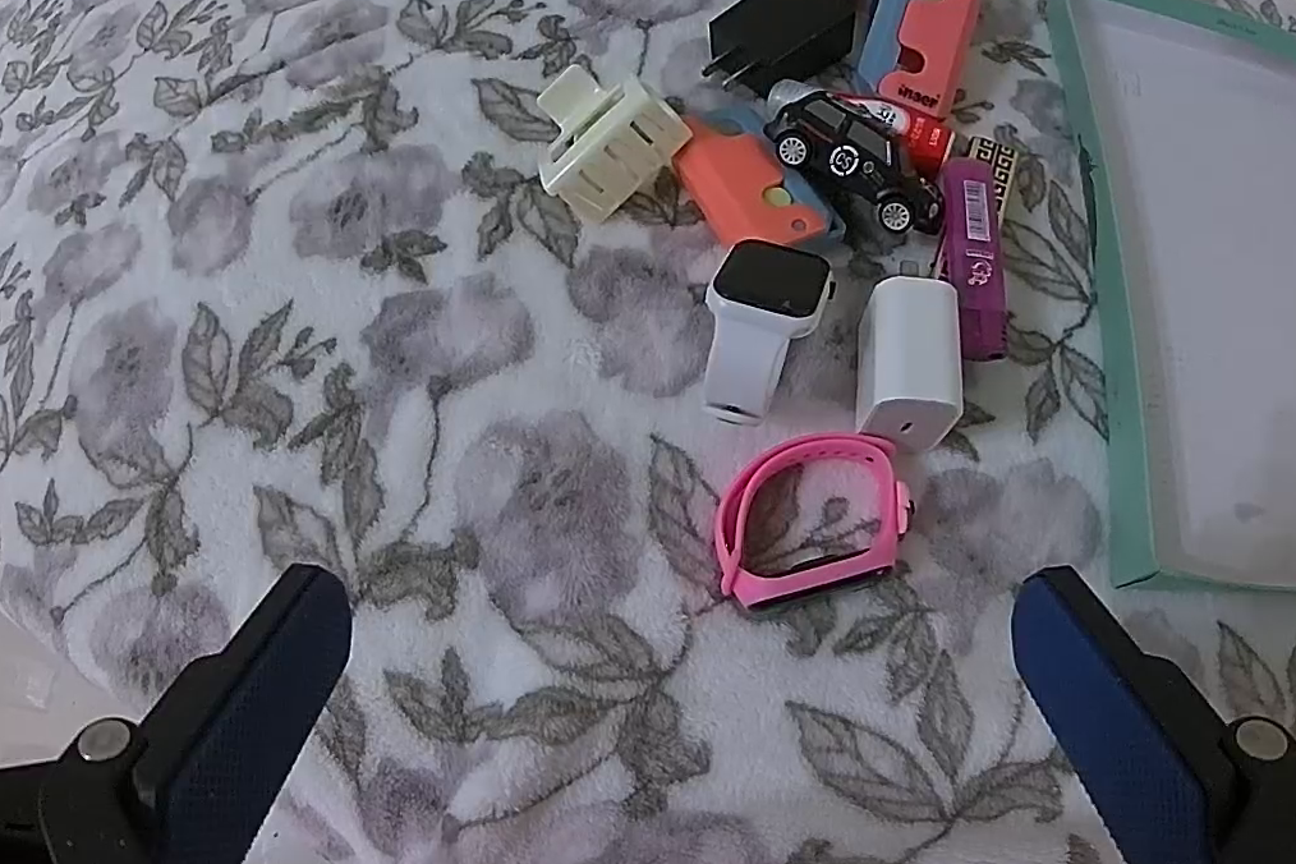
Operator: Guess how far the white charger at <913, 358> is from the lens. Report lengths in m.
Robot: It's 0.225 m away.
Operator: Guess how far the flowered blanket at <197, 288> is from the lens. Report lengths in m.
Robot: It's 0.294 m away.
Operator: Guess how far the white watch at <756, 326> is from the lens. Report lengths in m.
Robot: It's 0.224 m away.
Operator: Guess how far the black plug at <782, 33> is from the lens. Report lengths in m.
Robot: It's 0.309 m away.
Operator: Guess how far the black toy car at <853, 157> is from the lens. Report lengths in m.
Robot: It's 0.270 m away.
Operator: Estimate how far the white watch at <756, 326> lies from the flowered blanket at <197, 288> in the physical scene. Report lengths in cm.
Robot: Just about 24.1 cm.
